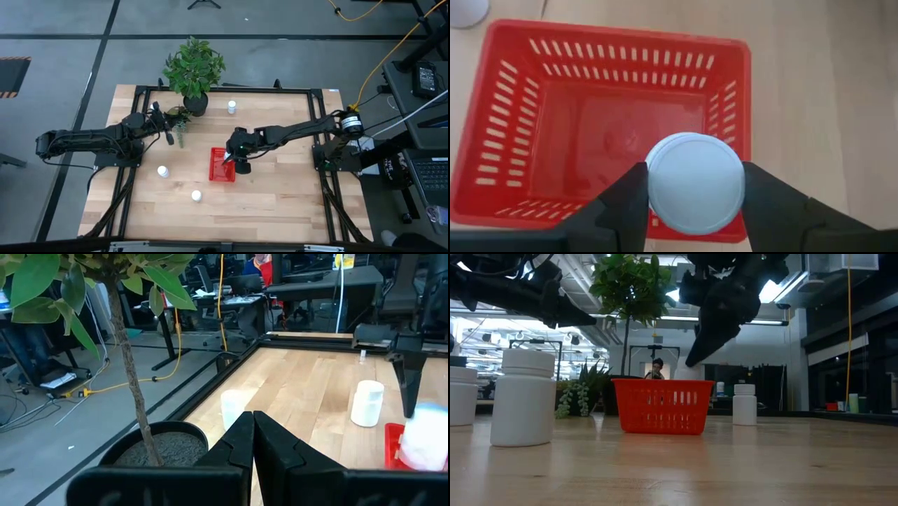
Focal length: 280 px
<question>How far apart are the surface at column 845, row 112 and the cap located at column 649, row 187 in real space, point to point? A rough figure will do.</question>
<answer>about 197 mm</answer>
<question>How far apart are the surface at column 700, row 230 and the white pill bottle located at column 694, row 183 in real space, point to point? A rough figure will do.</question>
<answer>about 16 mm</answer>
<question>How far apart are the surface at column 772, row 74 and the surface at column 671, row 148 in real space, point to point? A rough figure will do.</question>
<answer>about 159 mm</answer>
